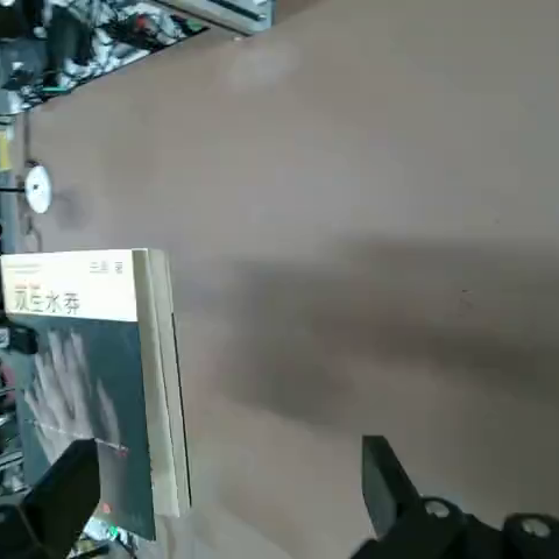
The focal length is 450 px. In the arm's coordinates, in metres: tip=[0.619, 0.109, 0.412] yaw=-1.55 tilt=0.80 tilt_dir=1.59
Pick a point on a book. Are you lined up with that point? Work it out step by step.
Book: at (100, 379)
Going straight down, the gripper lands at: (550, 301)
Gap right in the picture ≈ -0.223 m
Gap up in the picture ≈ -0.045 m
Picture right, in the arm's axes = (cos(yaw), sin(yaw)) = (cos(-1.55), sin(-1.55)) = (0.021, -1.000)
Picture up, in the arm's axes = (-sin(yaw), cos(yaw)) = (1.000, 0.021)
Move = gap right × picture right + gap up × picture up = -0.223 × (0.021, -1.000) + (-0.045) × (1.000, 0.021) = (-0.050, 0.222) m
Goal = tip + move = (0.619, 0.109) + (-0.050, 0.222) = (0.569, 0.331) m
Distance to move = √((-0.050)² + 0.222²) = 0.228 m
Lined up (within 0.02 m)? 0.228 ≥ 0.02, so no
